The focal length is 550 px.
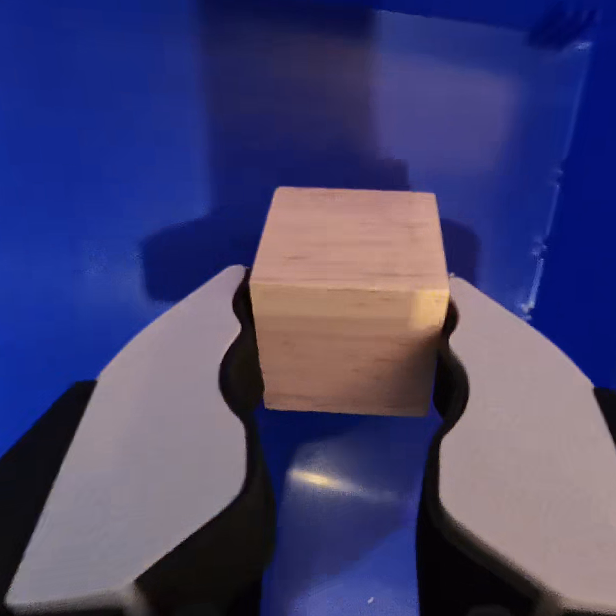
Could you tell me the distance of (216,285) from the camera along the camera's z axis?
118mm

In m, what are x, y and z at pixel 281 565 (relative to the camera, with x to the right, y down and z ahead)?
(-0.009, 0.096, 0.204)

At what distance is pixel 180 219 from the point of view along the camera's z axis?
0.17 metres

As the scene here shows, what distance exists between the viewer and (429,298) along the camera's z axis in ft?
0.34

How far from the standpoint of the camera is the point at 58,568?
0.212 feet

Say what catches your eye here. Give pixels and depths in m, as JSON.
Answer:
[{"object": "plain wooden cube", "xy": [347, 300], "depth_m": 0.104}]

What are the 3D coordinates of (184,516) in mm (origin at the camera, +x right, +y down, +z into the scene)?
(-15, 26, 70)

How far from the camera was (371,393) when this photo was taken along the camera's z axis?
0.387ft

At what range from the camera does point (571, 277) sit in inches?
6.26

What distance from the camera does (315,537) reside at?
0.659 ft

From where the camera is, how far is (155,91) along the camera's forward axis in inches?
6.50
